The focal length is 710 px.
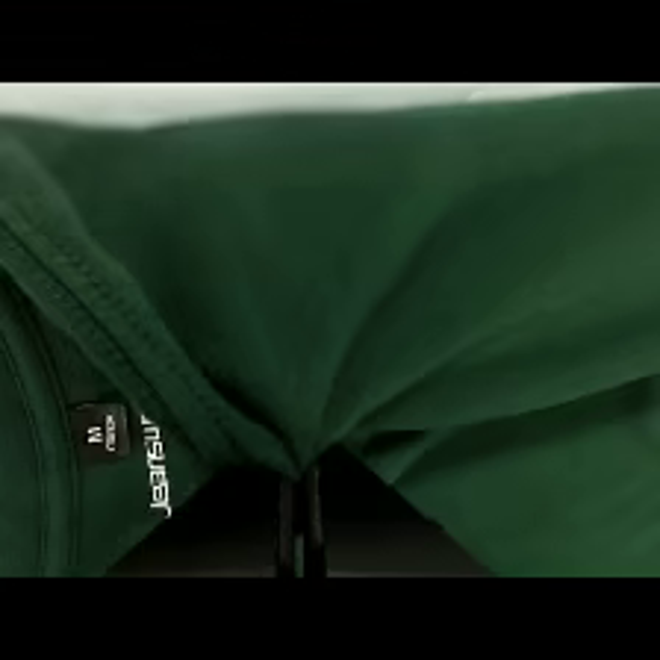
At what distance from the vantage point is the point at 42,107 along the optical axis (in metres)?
0.175

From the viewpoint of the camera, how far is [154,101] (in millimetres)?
187
